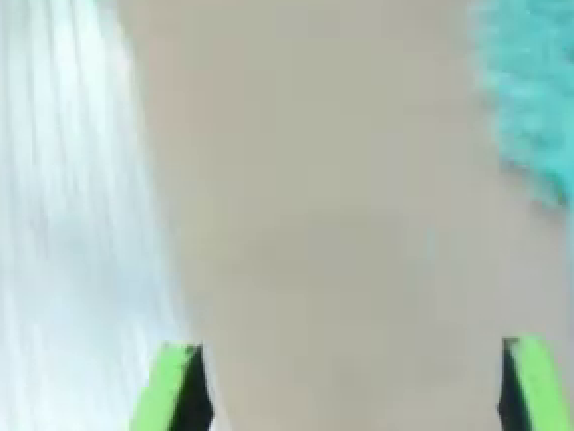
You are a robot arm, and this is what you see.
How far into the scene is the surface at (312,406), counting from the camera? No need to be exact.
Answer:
Approx. 342mm.
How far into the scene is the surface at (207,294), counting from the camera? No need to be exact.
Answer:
Approx. 383mm.
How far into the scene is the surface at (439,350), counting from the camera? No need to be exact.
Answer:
Approx. 325mm.
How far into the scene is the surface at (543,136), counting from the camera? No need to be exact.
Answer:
Approx. 311mm.
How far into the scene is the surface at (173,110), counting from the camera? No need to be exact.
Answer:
Approx. 428mm.
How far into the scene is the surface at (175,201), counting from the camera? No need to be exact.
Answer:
Approx. 409mm.
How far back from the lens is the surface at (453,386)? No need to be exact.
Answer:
Approx. 317mm.
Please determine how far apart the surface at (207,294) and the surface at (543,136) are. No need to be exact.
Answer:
Approx. 191mm.
